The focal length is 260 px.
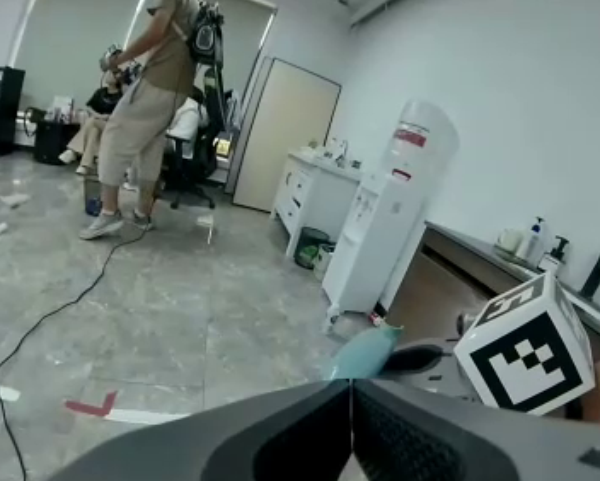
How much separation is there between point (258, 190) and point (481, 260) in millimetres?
2871

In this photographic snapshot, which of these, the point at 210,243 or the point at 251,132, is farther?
the point at 251,132

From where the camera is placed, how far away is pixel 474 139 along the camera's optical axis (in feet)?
3.600

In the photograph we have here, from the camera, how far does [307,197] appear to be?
6.534 ft

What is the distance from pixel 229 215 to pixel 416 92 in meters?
2.063

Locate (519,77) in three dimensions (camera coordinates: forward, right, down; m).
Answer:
(0.857, 1.012, -0.824)

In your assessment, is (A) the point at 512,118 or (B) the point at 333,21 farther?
(B) the point at 333,21

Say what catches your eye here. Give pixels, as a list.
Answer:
- dustpan (365, 352)

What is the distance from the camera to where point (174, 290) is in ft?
4.372

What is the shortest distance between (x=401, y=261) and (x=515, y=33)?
148.7 cm

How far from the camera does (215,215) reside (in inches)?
101.06

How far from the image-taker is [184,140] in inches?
88.57

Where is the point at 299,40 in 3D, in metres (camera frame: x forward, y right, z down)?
(3.013, -0.110, -2.667)

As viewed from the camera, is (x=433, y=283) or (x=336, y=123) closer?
(x=433, y=283)

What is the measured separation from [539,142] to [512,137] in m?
0.145

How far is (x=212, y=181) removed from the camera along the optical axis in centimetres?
356.7

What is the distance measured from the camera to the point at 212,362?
974mm

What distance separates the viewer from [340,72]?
3.193m
